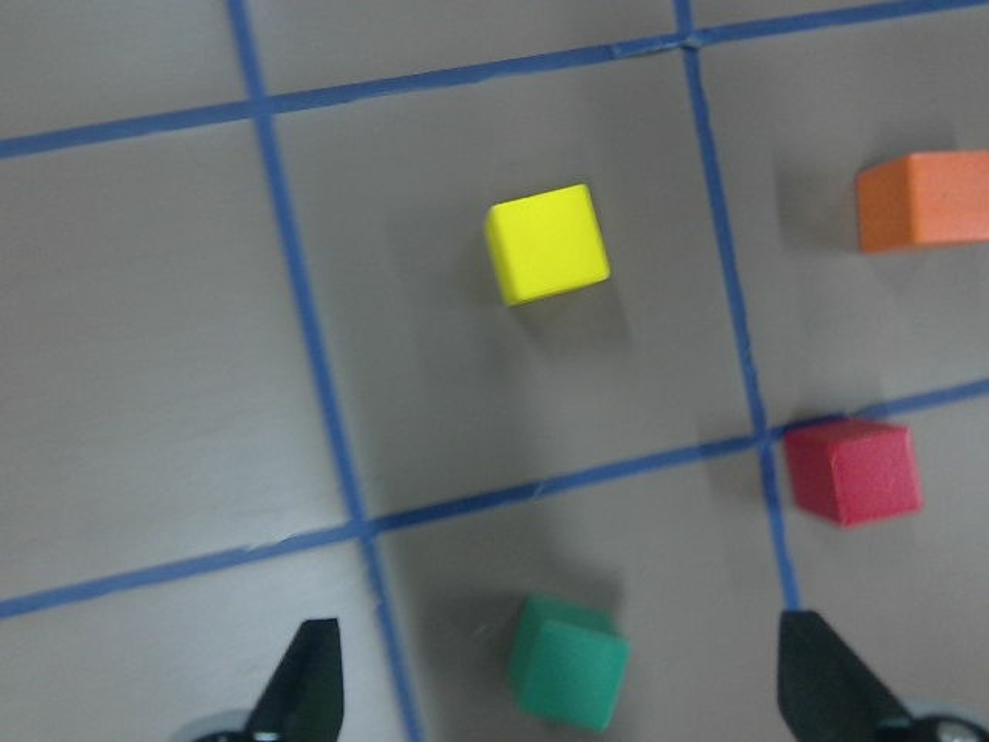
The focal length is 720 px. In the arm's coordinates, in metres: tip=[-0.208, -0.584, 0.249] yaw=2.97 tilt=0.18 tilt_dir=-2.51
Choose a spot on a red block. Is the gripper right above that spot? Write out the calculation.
Red block: pixel (853, 467)
Going straight down, the gripper lands at: (471, 481)
Gap right in the image ≈ 0.200 m
Gap up in the image ≈ 0.007 m
Image right, in the arm's axes = (cos(yaw), sin(yaw)) = (cos(2.97), sin(2.97)) = (-0.985, 0.171)
Image up, in the arm's axes = (-sin(yaw), cos(yaw)) = (-0.171, -0.985)
Move = gap right × image right + gap up × image up = 0.200 × (-0.985, 0.171) + 0.007 × (-0.171, -0.985) = (-0.198, 0.027) m
Target = tip + move = (-0.208, -0.584) + (-0.198, 0.027) = (-0.406, -0.557) m
Length of the move = √((-0.198)² + 0.027²) = 0.200 m
Lined up (within 0.02 m)? 0.200 ≥ 0.02, so no
